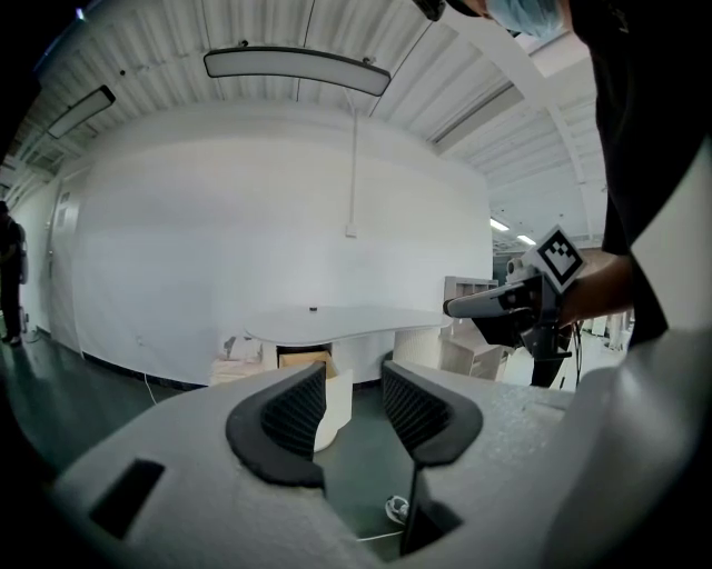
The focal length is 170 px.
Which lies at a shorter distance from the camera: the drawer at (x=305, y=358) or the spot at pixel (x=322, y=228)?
I'd say the drawer at (x=305, y=358).
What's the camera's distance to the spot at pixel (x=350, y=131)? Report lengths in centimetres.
Looks like 122.8 centimetres.
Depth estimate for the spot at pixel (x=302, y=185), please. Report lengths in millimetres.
About 1123 millimetres.
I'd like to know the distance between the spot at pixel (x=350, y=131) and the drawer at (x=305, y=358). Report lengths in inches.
approx 71.5 inches
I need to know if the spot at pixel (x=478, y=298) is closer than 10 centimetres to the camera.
no
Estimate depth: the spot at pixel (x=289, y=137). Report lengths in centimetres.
I'd estimate 106.4 centimetres.
